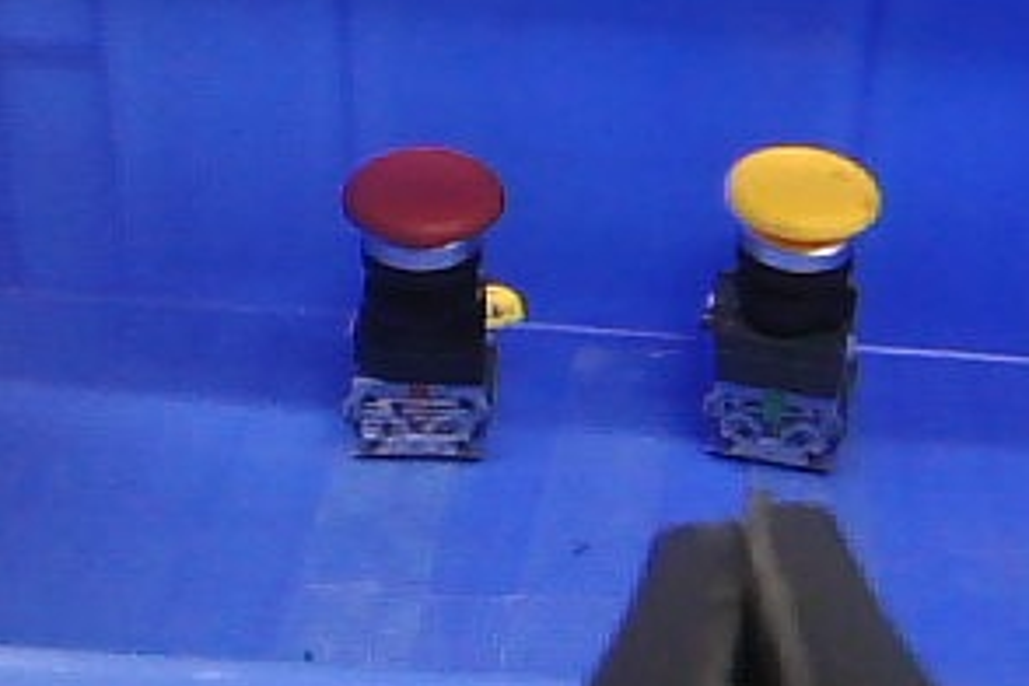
The red button located at (418, 197) is approximately 0.035 meters in width.
